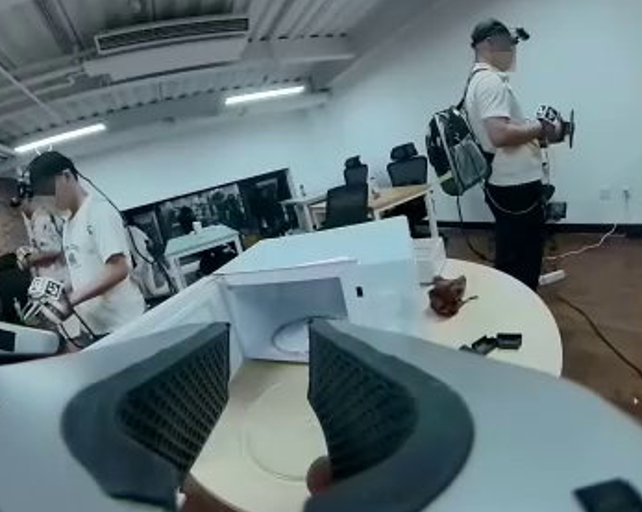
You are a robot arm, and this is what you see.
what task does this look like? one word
Microwaving
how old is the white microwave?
Can't tell the microwave's age from a photo.
Checking: how far is the plate at pixel (x=287, y=433) from my camera right now? Measure in m. Format: JSON
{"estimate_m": 0.50}
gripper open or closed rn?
Open, jaws apart
